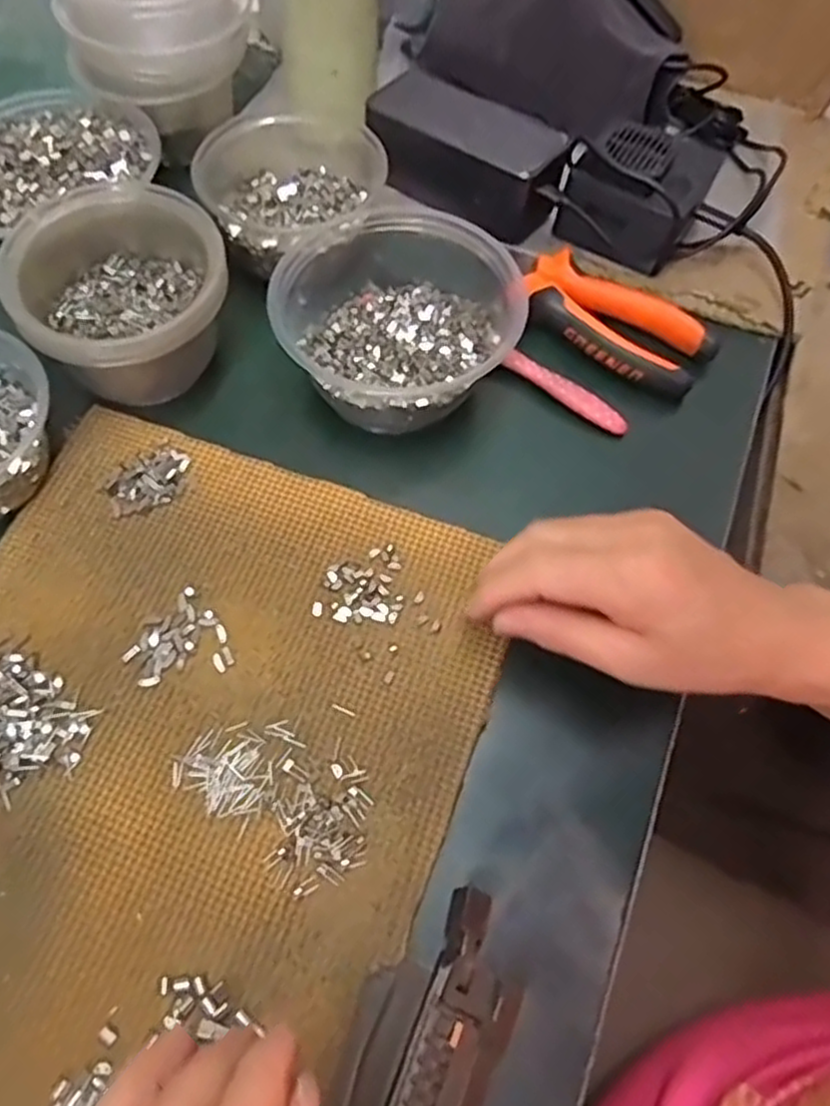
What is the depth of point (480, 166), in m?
0.462
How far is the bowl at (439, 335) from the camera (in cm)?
42.2
